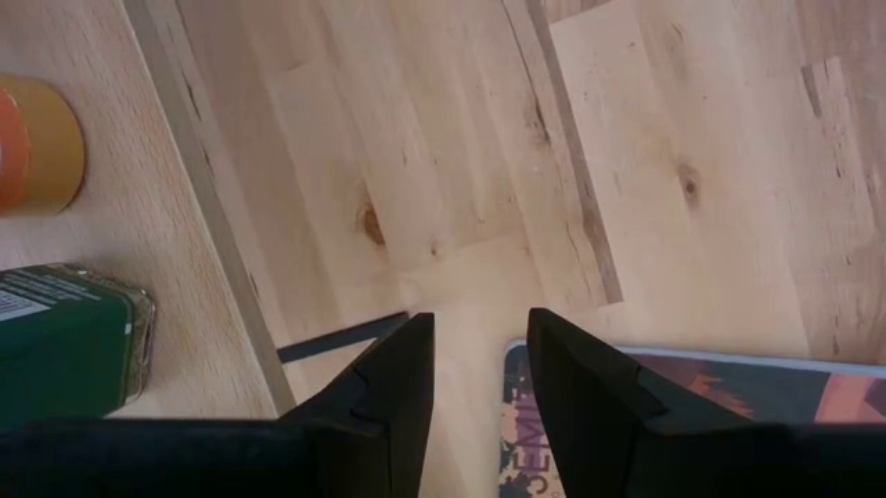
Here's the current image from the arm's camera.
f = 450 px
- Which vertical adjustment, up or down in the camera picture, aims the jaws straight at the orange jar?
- In the camera picture, the vertical way to aim at the orange jar is up.
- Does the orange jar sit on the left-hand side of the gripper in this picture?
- yes
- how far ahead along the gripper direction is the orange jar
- The fingertips would come level with the orange jar after a forward move of 4.3 centimeters.
